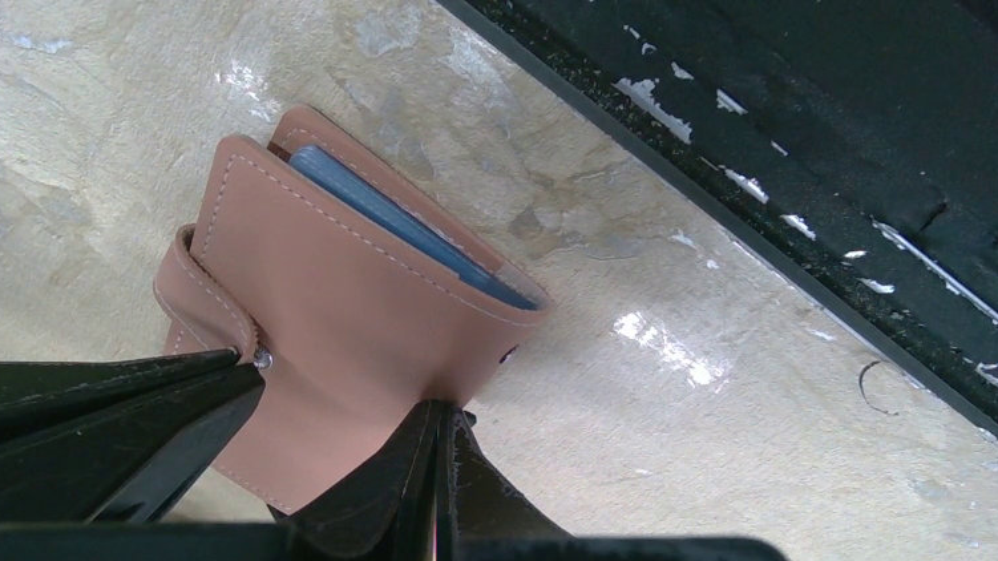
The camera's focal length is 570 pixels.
Does the end effector have to travel left to line up with the card holder at x=290, y=282? Yes
So how far away from us is the card holder at x=290, y=282 in this picture? A rough figure will do. 0.13 m
